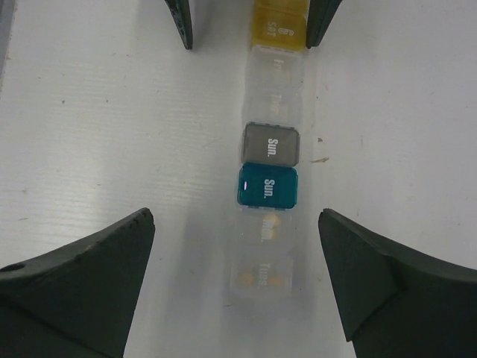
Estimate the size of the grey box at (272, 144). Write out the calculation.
Physical size: about 3.9 cm
Endpoints: (243, 141), (299, 147)
Apparent size = sqrt((299 - 243)^2 + (147 - 141)^2) = 56 px
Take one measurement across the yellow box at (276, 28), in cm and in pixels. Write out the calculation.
Physical size: about 4.1 cm
Endpoints: (252, 26), (306, 32)
Apparent size = sqrt((306 - 252)^2 + (32 - 26)^2) = 54 px
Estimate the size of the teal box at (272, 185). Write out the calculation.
Physical size: about 4.0 cm
Endpoints: (238, 183), (297, 188)
Apparent size = sqrt((297 - 238)^2 + (188 - 183)^2) = 59 px
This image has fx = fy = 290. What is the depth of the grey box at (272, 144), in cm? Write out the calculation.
Depth = focal length * physical size / apparent size = 290 * 3.9 / 56 = 20.2 cm
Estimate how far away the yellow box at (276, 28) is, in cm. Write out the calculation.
Depth = focal length * physical size / apparent size = 290 * 4.1 / 54 = 22.0 cm
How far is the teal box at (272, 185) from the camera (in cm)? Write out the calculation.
Depth = focal length * physical size / apparent size = 290 * 4.0 / 59 = 19.7 cm
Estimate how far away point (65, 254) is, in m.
0.09
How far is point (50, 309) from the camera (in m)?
0.07
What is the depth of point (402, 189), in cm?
23.6
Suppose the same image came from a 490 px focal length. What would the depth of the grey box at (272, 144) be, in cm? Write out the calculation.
Depth = focal length * physical size / apparent size = 490 * 3.9 / 56 = 34.1 cm
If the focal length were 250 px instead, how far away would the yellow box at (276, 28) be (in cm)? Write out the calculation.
Depth = focal length * physical size / apparent size = 250 * 4.1 / 54 = 19.0 cm
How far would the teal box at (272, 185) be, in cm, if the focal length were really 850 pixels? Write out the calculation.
Depth = focal length * physical size / apparent size = 850 * 4.0 / 59 = 57.6 cm
